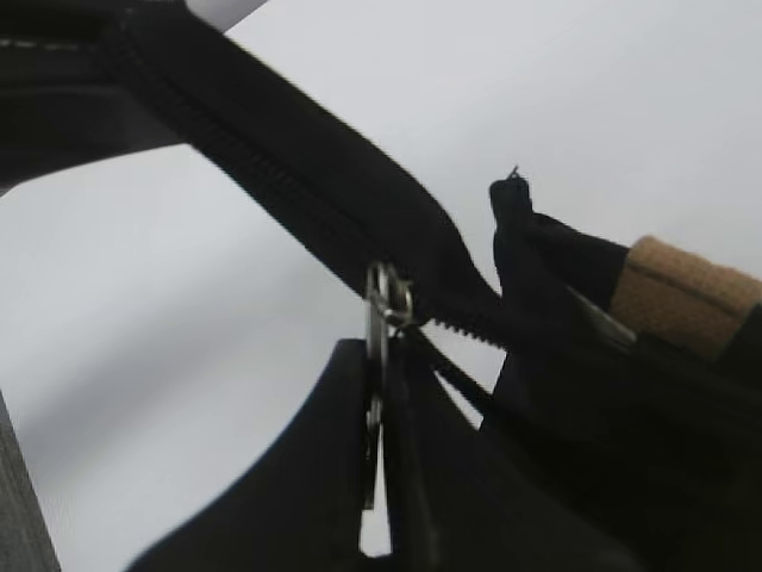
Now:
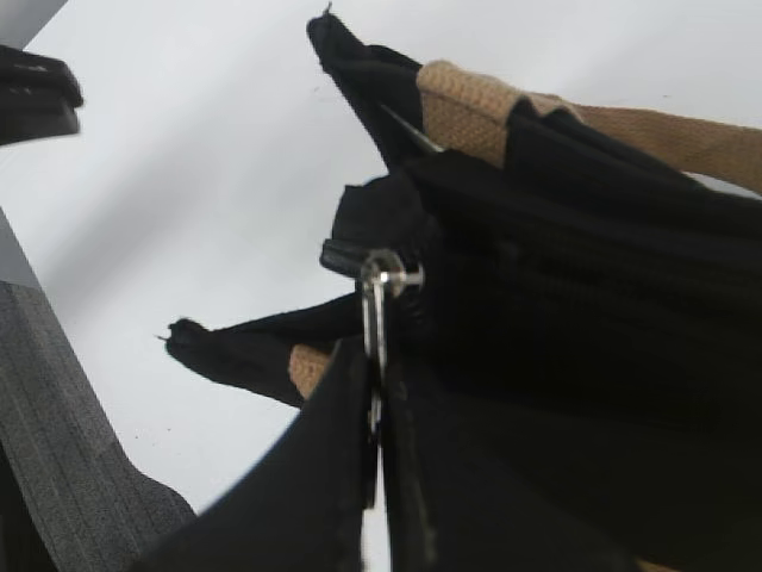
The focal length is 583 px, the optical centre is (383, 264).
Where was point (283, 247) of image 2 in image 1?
hidden
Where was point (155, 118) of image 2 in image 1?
[176, 248]
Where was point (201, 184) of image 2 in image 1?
[224, 323]
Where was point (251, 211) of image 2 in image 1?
[283, 359]
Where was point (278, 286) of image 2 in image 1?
hidden
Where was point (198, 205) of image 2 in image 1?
[218, 348]
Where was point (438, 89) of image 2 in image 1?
[656, 267]
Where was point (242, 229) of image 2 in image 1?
[270, 379]
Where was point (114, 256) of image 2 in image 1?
[107, 401]
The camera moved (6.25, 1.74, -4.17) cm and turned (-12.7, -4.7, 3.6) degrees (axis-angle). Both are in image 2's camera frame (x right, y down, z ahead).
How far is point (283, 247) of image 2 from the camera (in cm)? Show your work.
In image 1: hidden, so can't triangulate
Depth by eye ≈ 39.9 cm
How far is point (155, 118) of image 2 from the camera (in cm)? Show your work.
In image 1: (176, 248)
Lens distortion: small
Without the rotation = (176, 248) rotated by (12.7, 4.7, -3.6) degrees = (219, 130)
Disparity in x = 219 - 155 = 64 px
Pixels from centre = 219 - 383 = -164 px
Depth = (focal length · move right - pixels from centre · move ahead) / disparity = (583 · 6.25 - (-164) · (-4.17)) / 64 = (3643.75 - 683.88) / 64 = 2959.87 / 64 = 46.2 cm
